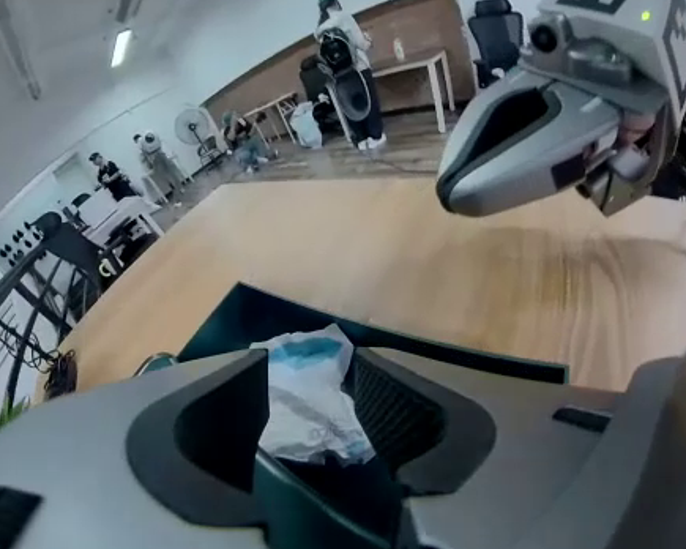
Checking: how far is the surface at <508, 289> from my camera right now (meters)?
Approximately 0.192 m
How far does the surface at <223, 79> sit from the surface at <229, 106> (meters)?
Approximately 0.638 m
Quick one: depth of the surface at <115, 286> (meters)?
Approximately 0.475 m
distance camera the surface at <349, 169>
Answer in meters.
Approximately 2.186 m
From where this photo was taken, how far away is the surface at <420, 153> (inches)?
Approximately 76.1 in
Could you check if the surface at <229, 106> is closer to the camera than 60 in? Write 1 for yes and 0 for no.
0
